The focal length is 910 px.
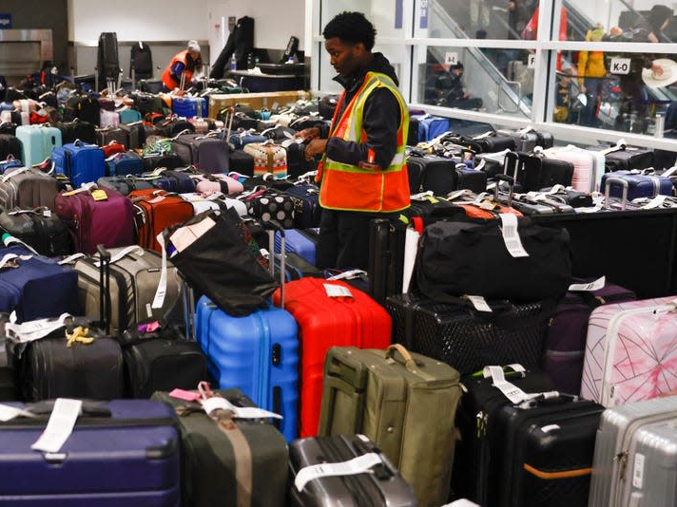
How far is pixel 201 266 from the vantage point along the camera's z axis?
10.4 feet

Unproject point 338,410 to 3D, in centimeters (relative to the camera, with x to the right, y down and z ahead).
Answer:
(0, 50, 289)

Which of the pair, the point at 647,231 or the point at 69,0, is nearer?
the point at 647,231

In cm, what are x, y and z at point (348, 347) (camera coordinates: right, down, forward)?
(3, 31, 294)

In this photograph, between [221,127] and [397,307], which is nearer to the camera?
[397,307]

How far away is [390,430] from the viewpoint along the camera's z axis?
2743mm

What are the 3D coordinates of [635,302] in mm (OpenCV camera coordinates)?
(1086, 179, 3325)

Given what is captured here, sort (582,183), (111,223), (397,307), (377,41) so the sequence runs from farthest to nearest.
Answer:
(377,41), (582,183), (111,223), (397,307)

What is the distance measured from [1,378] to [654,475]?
76.1 inches

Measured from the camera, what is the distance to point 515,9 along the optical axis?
35.5 feet

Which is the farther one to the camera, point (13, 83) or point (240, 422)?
point (13, 83)

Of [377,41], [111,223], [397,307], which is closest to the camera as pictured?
[397,307]

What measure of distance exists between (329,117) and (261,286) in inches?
297

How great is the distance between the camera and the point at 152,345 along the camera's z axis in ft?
10.1

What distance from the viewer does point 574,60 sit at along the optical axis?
992cm

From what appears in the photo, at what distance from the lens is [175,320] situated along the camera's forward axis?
383cm

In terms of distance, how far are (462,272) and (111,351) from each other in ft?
3.95

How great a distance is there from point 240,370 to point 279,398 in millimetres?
191

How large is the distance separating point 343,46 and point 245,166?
11.3 ft

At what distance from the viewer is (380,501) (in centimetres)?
210

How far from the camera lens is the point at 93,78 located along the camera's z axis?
1482 centimetres

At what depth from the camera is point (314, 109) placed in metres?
11.2

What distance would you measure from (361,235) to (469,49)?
8.10 meters
